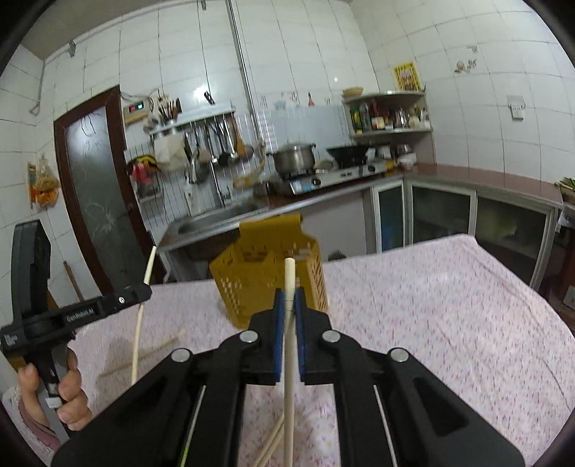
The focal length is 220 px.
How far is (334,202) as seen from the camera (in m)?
1.214

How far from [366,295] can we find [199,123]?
1394mm

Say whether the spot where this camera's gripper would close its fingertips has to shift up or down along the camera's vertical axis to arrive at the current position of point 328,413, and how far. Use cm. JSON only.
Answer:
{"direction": "down", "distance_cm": 15.7}

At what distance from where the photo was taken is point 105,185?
1138 mm

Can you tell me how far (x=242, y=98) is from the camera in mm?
1331

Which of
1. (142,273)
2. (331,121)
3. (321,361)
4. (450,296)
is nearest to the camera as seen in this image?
(321,361)

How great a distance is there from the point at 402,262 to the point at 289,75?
64.96 inches

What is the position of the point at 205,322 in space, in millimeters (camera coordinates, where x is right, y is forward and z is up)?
(-156, 375, -162)

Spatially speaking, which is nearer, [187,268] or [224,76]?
[187,268]

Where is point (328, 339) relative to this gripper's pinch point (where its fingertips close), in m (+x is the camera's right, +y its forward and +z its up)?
(0.013, -0.057, 0.000)

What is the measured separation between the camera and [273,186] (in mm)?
1376

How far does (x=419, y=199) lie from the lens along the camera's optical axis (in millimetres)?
1270

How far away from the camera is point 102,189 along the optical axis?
1.132 m

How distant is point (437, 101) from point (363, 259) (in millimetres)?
1721

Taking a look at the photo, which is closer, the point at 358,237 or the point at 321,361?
the point at 321,361

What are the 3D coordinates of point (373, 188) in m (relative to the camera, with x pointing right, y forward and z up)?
(0.506, 1.229, 0.283)

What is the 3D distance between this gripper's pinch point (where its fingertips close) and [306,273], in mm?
138

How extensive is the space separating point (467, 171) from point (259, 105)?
1548 millimetres

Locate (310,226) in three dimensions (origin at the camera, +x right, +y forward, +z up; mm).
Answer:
(122, 1189, 53)

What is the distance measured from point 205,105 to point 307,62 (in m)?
0.915

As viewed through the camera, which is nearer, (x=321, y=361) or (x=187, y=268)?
(x=321, y=361)

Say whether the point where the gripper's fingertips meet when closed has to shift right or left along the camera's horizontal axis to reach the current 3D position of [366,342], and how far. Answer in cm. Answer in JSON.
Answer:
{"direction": "right", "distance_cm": 10.6}

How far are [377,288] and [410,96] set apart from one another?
1.861m

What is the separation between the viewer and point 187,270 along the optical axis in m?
1.054

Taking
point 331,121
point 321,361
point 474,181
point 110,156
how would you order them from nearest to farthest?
point 321,361, point 474,181, point 110,156, point 331,121

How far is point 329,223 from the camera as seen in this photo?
48.88 inches

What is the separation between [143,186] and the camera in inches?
43.31
